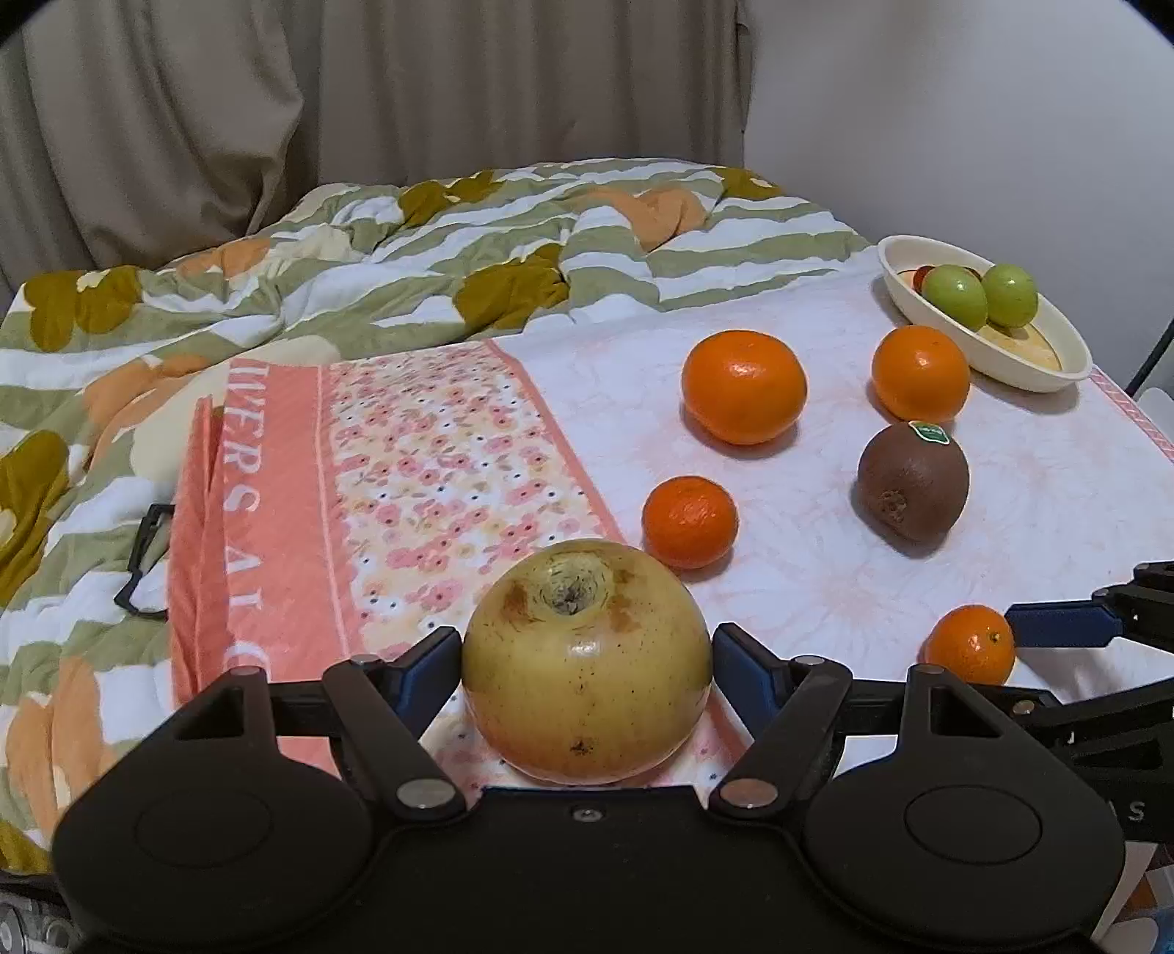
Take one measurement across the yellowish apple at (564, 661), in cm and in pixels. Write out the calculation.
True size ≈ 6.3 cm
Opposite edges: (462, 661), (711, 661)
Size in the image = 711 - 462 = 249 px
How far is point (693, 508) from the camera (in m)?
0.19
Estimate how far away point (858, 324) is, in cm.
32.8
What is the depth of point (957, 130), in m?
0.65
